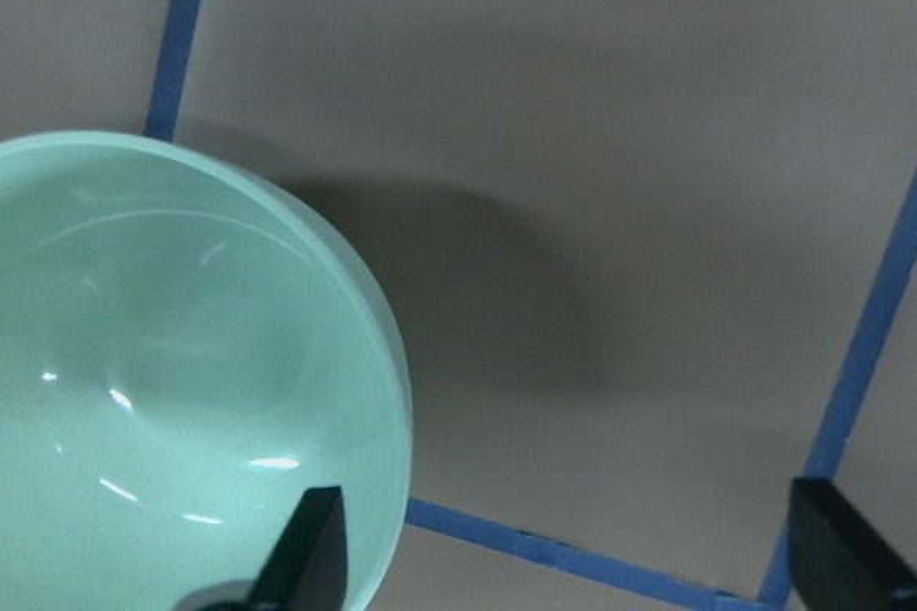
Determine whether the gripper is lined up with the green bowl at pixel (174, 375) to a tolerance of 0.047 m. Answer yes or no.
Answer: No.
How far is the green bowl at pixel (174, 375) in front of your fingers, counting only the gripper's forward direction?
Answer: 0.069 m.
